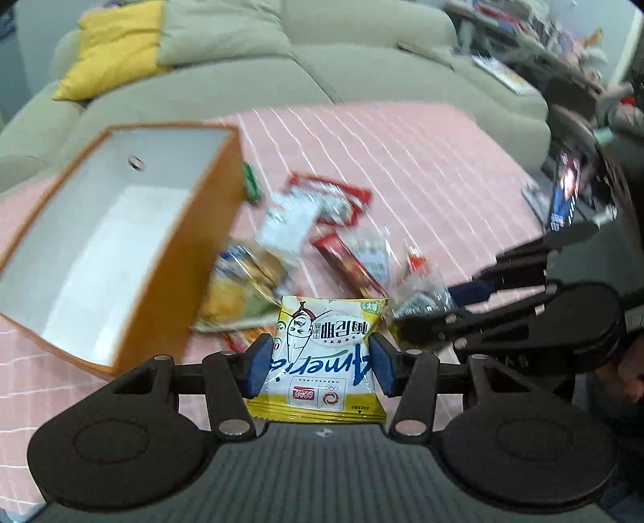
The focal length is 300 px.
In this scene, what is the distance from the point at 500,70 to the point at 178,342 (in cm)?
148.0

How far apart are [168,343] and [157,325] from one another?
0.03 m

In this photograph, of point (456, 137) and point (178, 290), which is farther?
point (456, 137)

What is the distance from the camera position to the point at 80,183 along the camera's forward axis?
28.3 cm

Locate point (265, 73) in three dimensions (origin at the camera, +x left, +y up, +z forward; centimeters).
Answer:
(15.8, 53.8, 68.8)

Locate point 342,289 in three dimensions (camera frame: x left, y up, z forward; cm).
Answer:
(-2.1, -2.2, 32.9)

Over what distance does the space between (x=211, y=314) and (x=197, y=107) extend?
1.734 feet

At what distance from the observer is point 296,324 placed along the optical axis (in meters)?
0.16

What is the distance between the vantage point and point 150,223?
1.176 feet

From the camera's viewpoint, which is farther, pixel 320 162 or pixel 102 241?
pixel 320 162

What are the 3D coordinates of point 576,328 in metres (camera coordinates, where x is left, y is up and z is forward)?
(-0.109, -0.025, 0.093)

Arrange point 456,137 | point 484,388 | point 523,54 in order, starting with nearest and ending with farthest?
point 484,388 < point 456,137 < point 523,54

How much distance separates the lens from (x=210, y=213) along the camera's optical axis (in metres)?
0.28

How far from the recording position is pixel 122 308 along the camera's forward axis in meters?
0.28

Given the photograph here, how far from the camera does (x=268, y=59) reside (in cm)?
75.1

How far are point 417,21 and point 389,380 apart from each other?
63.03 inches

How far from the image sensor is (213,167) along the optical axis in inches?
10.45

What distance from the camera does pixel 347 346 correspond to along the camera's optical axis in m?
0.14

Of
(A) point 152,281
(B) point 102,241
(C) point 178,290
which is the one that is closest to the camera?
(A) point 152,281

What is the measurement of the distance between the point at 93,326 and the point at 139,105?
592 millimetres

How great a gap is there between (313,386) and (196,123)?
0.33 metres

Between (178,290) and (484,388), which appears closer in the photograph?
(484,388)

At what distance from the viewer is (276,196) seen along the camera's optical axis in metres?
0.38
